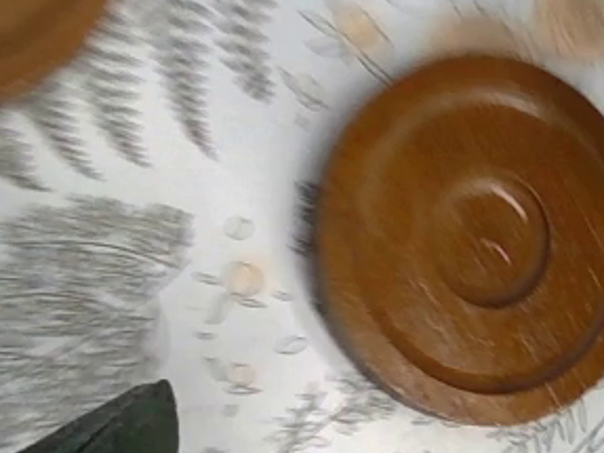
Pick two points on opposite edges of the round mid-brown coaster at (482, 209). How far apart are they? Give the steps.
Real span ≈ 10.7 cm
Opposite edges: (481, 57), (481, 422)
Span in pixels = 422 − 57 = 365 px
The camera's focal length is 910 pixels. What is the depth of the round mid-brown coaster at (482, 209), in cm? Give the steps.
Depth = focal length × real span ÷ span in pixels = 910 × 10.7 ÷ 365 = 26.7 cm
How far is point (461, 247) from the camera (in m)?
0.265
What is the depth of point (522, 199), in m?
0.275
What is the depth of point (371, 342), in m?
0.251
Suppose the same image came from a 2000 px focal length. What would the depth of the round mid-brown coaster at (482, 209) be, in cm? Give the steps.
Depth = focal length × real span ÷ span in pixels = 2000 × 10.7 ÷ 365 = 58.6 cm
